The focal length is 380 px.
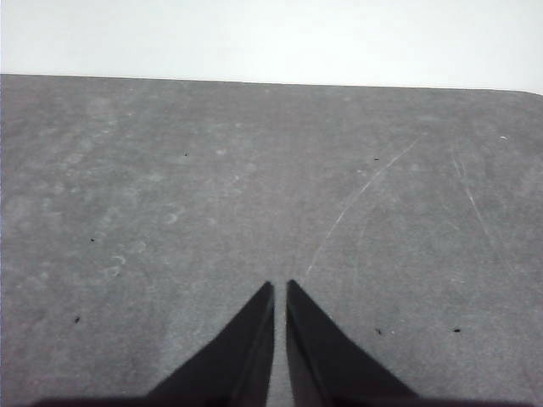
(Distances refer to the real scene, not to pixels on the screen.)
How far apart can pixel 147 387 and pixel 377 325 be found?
14.8 centimetres

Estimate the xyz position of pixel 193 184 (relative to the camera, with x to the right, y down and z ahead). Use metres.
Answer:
(-0.089, -0.019, 0.399)

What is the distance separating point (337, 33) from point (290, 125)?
0.21 meters

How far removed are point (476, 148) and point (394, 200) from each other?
19.0 centimetres

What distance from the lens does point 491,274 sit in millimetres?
305

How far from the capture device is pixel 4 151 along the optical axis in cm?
44.0

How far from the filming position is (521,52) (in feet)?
2.16

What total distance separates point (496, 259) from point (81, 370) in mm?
316

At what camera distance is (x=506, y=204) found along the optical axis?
39.1cm

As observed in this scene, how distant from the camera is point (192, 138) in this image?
1.609 ft

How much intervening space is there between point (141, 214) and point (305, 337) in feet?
0.97

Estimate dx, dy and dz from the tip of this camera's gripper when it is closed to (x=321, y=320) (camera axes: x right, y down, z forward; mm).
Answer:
(10, -1, -29)

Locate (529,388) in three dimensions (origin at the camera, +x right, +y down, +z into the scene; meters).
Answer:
(0.148, 0.110, 0.225)

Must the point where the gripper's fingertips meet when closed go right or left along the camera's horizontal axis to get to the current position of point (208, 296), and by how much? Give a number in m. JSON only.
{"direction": "left", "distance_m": 0.051}

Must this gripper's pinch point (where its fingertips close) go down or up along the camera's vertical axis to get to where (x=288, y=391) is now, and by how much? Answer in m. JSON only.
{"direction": "down", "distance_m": 0.078}

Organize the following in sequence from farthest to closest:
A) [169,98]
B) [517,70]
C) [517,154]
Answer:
[517,70]
[169,98]
[517,154]

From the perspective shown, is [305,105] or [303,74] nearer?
[305,105]

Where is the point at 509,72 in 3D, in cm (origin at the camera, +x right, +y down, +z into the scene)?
(40.9, -23.0, 68.0)

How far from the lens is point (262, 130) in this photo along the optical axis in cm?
52.3

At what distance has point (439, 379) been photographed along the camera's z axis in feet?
0.75

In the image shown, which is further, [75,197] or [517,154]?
[517,154]

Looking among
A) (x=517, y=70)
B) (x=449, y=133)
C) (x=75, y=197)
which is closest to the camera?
(x=75, y=197)

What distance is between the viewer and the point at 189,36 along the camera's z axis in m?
0.64

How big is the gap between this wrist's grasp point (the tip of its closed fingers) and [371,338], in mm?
152

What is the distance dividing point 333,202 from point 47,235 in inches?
10.07

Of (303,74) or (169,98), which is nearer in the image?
(169,98)

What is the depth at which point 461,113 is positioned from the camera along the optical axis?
0.61m
